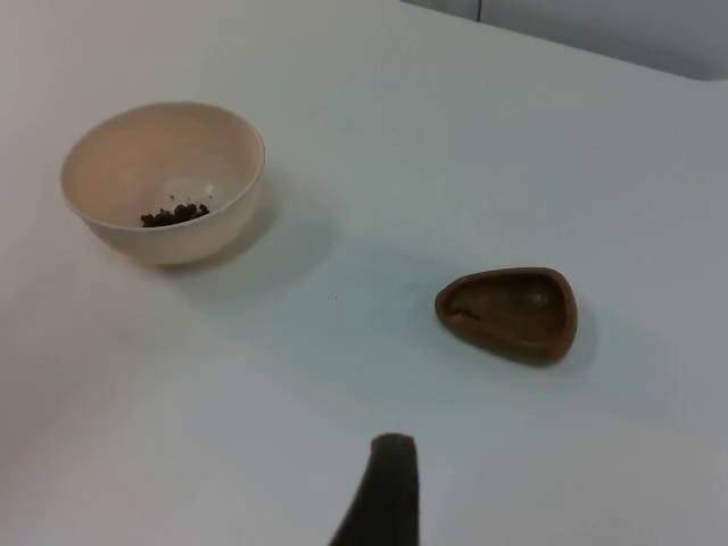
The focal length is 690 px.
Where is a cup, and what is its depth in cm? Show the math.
Pixel: (509, 313)
Endpoints: (437, 316), (577, 316)
Span in the image = 577 - 437 = 140 px
Physical span ≈ 9.1 cm
Depth = focal length × physical span / span in the image = 690 × 9.1 / 140 = 44.9 cm
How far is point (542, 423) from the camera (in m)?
0.432
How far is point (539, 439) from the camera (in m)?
0.425
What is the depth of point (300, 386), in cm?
45.3
